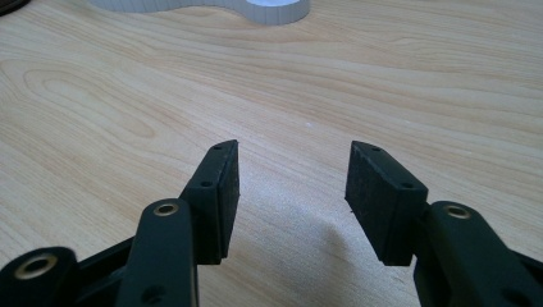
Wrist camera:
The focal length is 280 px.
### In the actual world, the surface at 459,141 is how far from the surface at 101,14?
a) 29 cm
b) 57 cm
a

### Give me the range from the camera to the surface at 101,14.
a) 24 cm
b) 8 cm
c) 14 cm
a

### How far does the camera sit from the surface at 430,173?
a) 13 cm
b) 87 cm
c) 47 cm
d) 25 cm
a

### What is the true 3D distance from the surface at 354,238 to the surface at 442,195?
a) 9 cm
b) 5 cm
b

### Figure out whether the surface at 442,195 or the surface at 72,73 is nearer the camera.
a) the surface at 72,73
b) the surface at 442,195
b

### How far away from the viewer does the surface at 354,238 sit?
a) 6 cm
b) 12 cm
b

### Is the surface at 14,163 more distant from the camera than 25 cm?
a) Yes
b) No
b

